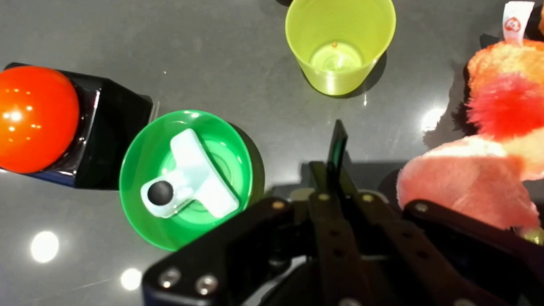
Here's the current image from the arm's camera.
Is the small green bowl at (132, 178) at a shallower depth than point (470, 287)? (yes/no)
no
I'd like the distance from the camera to the red button at (30, 120). Roughly is fine. Don't use digits.
twenty-four centimetres
If I'm looking through this camera, how far away is the yellow-green cup at (341, 75)? Roughly is fine. Don't use digits.
twenty-four centimetres
Does point (147, 261) appear closer to the camera than point (473, 168) in this picture? (yes/no)
no
